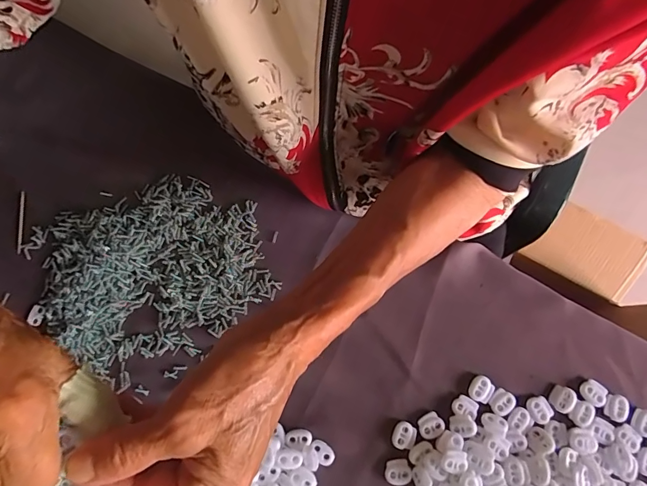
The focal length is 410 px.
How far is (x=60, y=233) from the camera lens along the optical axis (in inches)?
15.84

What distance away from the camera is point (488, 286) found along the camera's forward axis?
1.286 ft

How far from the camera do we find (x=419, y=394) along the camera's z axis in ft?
1.208

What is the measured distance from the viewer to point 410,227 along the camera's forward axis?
0.271 meters

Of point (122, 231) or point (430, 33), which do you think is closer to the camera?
point (430, 33)

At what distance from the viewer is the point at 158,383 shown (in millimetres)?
370

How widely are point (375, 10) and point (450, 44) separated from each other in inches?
1.83

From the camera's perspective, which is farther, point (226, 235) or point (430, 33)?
point (226, 235)

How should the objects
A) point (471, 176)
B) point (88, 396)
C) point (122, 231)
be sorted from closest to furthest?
point (88, 396) → point (471, 176) → point (122, 231)

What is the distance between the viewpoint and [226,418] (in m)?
0.187

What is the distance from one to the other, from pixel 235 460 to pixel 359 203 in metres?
0.238

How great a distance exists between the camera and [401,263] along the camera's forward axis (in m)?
0.262

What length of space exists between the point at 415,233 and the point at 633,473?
288mm

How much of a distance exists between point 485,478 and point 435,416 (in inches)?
2.30

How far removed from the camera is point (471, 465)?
0.340 meters

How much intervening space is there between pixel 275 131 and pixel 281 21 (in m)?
0.075

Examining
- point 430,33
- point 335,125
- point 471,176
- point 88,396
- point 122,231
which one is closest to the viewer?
point 88,396

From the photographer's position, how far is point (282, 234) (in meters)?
0.404

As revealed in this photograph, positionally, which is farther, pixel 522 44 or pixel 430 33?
pixel 430 33

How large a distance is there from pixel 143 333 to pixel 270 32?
27.8 centimetres

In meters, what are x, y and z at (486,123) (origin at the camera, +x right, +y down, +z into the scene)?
(0.100, -0.073, 0.253)

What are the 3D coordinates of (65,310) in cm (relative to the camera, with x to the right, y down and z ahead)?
(-23.3, 6.1, 37.4)

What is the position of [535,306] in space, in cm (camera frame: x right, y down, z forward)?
(19.8, 5.9, 38.5)
